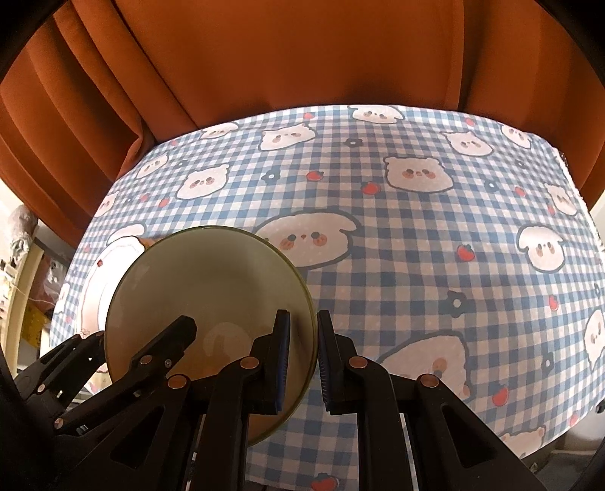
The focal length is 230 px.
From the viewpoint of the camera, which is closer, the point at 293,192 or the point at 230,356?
the point at 230,356

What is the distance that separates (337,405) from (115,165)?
31.10 inches

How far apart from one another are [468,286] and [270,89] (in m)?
0.479

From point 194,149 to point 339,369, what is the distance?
0.501m

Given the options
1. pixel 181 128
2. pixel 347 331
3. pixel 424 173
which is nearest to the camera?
pixel 347 331

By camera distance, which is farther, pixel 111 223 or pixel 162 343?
pixel 111 223

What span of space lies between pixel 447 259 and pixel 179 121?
1.979 ft

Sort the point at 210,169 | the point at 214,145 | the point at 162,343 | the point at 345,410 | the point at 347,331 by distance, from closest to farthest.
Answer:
the point at 345,410 < the point at 162,343 < the point at 347,331 < the point at 210,169 < the point at 214,145

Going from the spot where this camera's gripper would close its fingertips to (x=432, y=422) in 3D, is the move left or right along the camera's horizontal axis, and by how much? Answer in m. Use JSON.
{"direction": "right", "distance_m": 0.036}

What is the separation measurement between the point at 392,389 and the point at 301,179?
28.7 centimetres

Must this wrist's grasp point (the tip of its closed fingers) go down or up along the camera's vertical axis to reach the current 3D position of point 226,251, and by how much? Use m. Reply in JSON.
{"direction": "up", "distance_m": 0.041}

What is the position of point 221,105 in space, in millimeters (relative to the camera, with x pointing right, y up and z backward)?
(-176, 341, -412)

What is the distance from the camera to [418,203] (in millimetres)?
254

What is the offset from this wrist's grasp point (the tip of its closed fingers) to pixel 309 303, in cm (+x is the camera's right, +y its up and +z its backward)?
(0.3, 1.5, 1.8)

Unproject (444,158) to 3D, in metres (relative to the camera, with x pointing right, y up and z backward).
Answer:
(0.223, 0.157, -0.288)

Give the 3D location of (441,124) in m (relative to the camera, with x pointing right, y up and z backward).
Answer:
(0.269, 0.258, -0.332)

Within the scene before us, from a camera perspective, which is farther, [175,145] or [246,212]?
[175,145]

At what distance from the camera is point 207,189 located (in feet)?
1.103

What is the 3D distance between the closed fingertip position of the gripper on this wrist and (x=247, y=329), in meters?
0.040

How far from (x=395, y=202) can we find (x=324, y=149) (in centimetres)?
14.6

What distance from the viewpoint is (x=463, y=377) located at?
0.155 m

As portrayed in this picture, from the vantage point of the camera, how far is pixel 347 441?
0.497 ft

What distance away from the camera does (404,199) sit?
0.855 ft

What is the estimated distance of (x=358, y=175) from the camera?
0.959ft

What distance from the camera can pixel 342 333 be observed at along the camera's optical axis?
0.201 m

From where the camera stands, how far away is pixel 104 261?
0.243 metres

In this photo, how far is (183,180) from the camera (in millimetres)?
368
